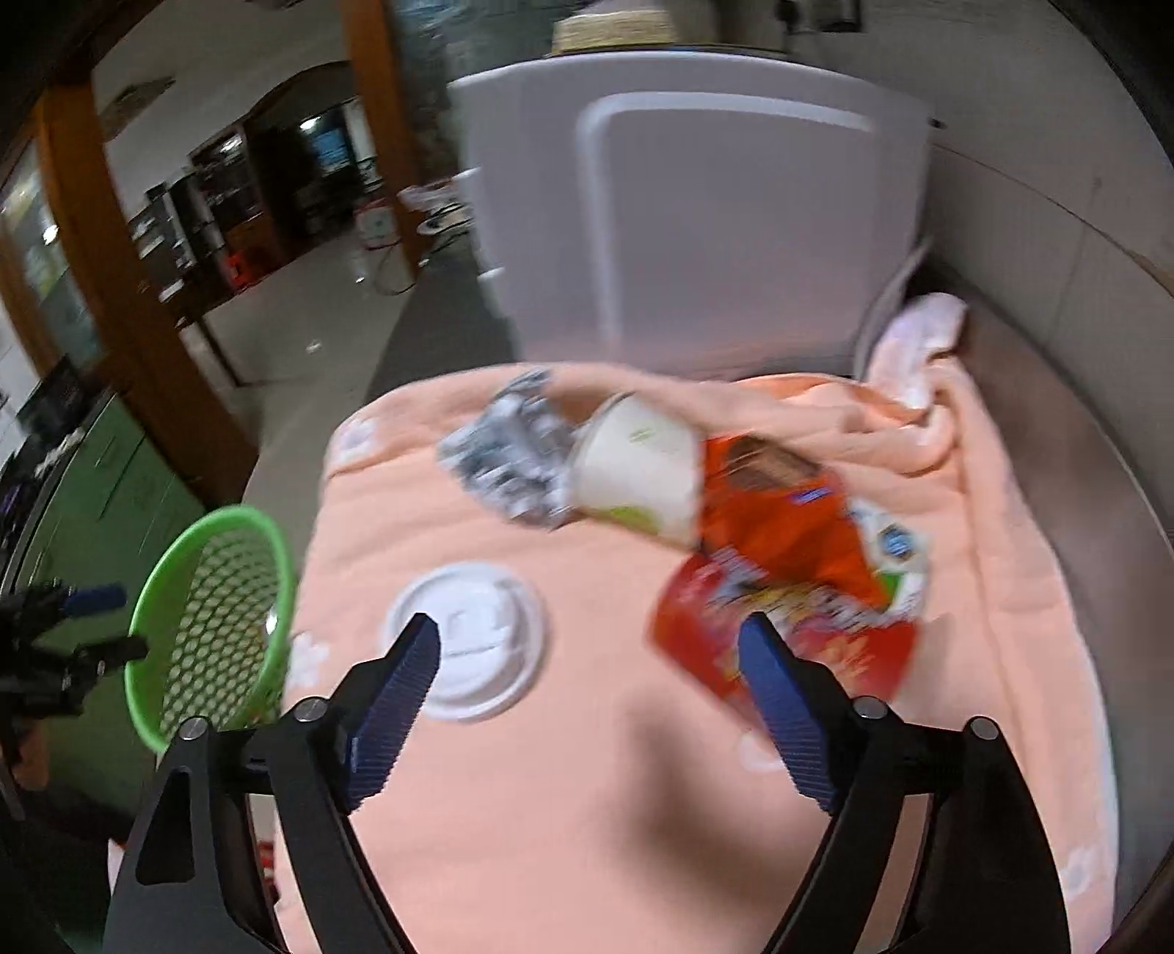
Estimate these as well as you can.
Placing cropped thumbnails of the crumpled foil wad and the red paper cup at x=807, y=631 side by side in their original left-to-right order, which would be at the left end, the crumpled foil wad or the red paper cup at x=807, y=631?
the crumpled foil wad
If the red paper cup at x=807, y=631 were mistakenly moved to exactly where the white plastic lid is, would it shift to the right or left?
left
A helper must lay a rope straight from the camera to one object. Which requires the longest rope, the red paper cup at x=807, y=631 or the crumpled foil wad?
the crumpled foil wad
